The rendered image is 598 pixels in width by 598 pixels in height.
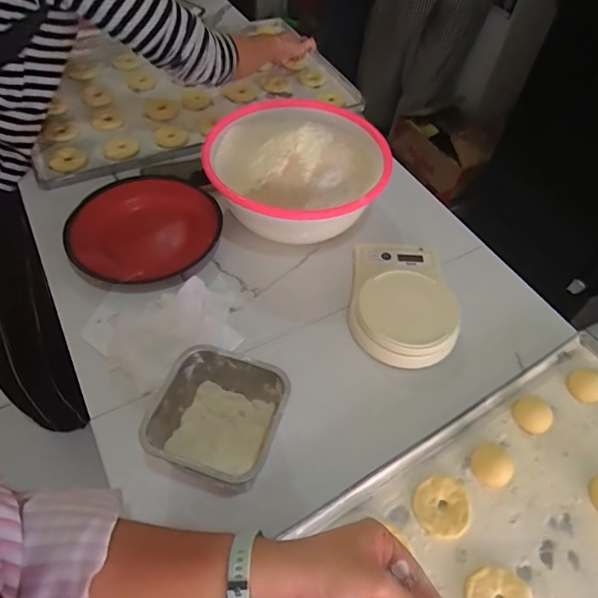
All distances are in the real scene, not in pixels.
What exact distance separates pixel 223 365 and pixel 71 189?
47.4 cm

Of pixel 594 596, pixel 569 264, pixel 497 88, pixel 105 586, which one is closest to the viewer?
pixel 105 586

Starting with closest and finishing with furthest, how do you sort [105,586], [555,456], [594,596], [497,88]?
[105,586]
[594,596]
[555,456]
[497,88]

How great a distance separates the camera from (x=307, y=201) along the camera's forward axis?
0.628 m

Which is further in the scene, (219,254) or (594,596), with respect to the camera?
(219,254)

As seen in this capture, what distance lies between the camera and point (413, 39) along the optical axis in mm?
1544

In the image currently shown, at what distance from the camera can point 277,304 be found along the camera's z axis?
64.1cm

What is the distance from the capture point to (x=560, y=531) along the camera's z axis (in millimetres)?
464

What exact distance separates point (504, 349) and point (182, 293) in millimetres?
422

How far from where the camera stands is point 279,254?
26.46 inches

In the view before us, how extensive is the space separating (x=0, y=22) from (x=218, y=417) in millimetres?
617

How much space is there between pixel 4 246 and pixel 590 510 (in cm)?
95.8

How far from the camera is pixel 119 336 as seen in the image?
553 mm

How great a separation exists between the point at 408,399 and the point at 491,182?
3.877 feet

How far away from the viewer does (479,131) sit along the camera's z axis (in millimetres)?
1561

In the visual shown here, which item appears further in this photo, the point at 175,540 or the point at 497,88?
the point at 497,88

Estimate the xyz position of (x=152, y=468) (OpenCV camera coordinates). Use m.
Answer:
(-0.154, 0.178, 0.483)

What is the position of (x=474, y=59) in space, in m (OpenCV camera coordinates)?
(0.598, -0.814, 1.552)

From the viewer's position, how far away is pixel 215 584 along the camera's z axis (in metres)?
0.306

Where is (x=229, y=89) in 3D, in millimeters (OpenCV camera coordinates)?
(-130, -392, 859)

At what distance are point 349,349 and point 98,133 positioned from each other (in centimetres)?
59.9

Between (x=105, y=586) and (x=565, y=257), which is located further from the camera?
(x=565, y=257)

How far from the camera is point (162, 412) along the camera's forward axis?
44.1 cm
